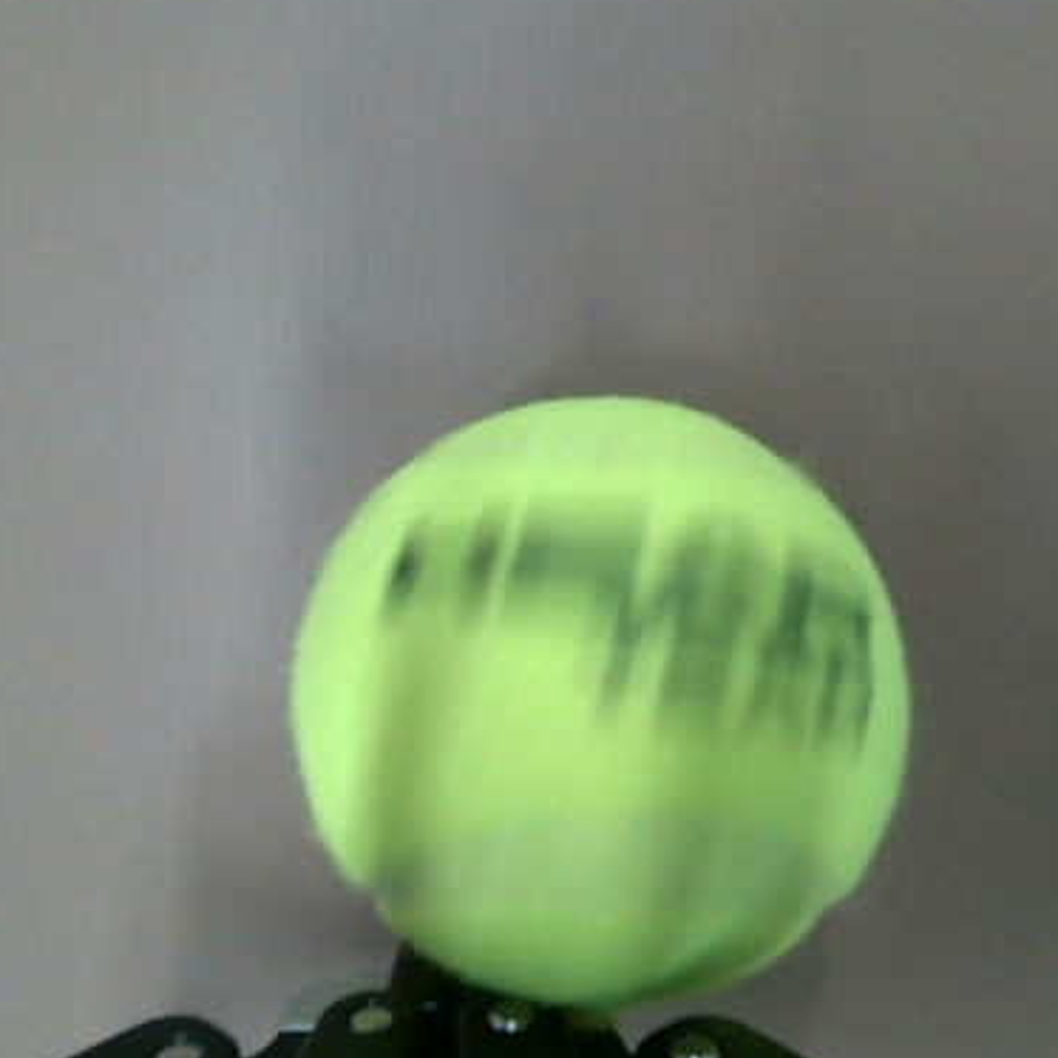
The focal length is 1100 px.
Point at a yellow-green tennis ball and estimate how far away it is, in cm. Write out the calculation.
Location: (599, 665)
Endpoints: (302, 762), (897, 639)
Size in the image = √((897 - 302)² + (762 - 639)²) = 608 px
Real size ≈ 6.8 cm
Depth = focal length × real size / size in the image = 1100 × 6.8 / 608 = 12.3 cm
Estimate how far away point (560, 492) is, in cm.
11.8
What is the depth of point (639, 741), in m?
0.113
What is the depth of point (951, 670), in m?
0.147
